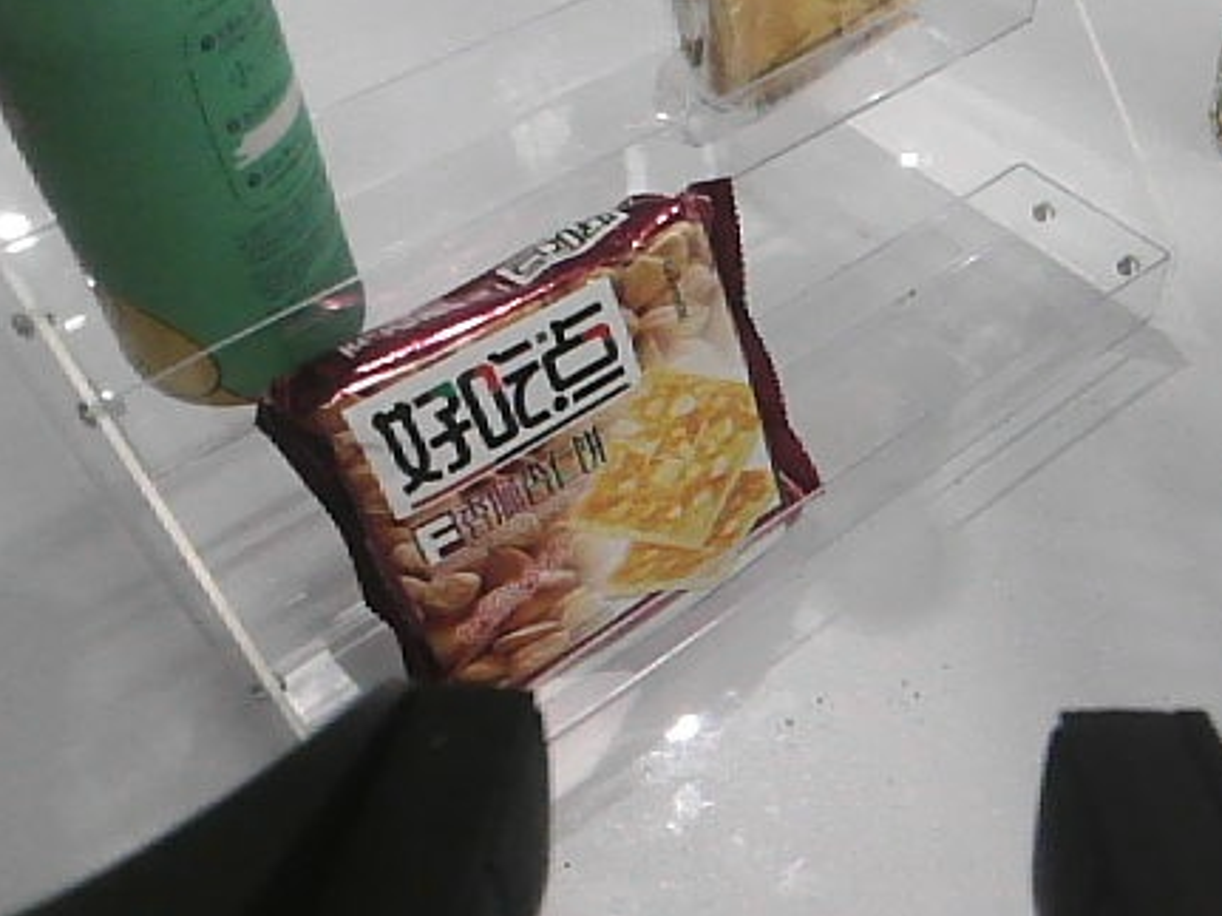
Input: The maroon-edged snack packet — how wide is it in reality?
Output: 135 millimeters
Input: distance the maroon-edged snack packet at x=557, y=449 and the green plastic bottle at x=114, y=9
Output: 148 millimeters
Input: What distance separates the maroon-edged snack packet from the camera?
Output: 383 millimeters
